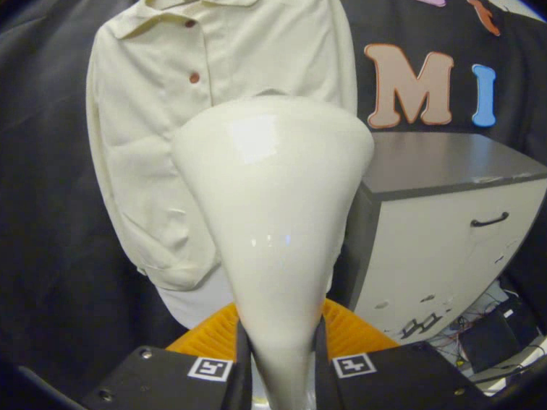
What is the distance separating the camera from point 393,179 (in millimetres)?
283

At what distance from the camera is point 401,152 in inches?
14.24

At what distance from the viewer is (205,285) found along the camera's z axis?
0.380 metres

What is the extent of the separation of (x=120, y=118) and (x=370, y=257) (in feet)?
1.378

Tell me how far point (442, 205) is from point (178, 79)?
15.55 inches

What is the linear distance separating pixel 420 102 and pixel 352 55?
1.619ft

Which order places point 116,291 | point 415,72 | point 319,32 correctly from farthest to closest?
1. point 415,72
2. point 116,291
3. point 319,32

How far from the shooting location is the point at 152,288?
21.21 inches

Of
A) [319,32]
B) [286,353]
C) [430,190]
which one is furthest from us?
[430,190]

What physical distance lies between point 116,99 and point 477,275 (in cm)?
84.0

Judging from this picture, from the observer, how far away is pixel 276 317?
0.095 m

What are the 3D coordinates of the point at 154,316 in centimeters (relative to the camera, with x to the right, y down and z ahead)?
(-33.8, 35.5, 53.3)

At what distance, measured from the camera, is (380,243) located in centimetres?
29.8

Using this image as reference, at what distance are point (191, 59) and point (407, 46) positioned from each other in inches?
25.52

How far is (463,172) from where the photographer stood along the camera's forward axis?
11.08 inches

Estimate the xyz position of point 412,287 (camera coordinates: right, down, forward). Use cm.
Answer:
(26.4, 18.4, 37.4)

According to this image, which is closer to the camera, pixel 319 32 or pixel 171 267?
pixel 319 32

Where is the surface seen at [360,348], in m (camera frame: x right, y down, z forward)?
(0.036, 0.070, 0.077)

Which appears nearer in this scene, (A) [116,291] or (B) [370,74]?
(A) [116,291]

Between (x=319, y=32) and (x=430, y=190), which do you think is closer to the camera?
(x=319, y=32)

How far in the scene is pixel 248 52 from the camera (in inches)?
8.81

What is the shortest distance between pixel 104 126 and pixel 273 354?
1.207 feet

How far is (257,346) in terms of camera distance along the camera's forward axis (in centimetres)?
9.8
